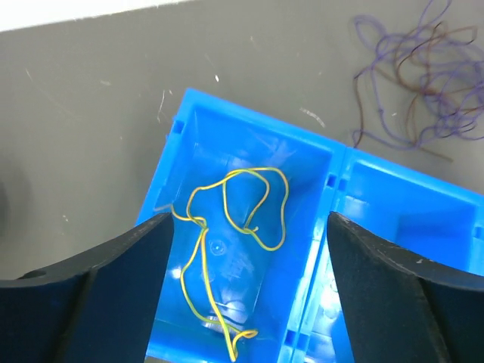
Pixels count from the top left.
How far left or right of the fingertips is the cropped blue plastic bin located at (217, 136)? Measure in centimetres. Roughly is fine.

3 cm to the left to line up with the cropped blue plastic bin located at (217, 136).

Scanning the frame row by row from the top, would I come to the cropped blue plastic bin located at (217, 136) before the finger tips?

Yes.

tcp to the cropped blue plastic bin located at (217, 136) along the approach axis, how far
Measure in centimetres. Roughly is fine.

Approximately 16 cm.

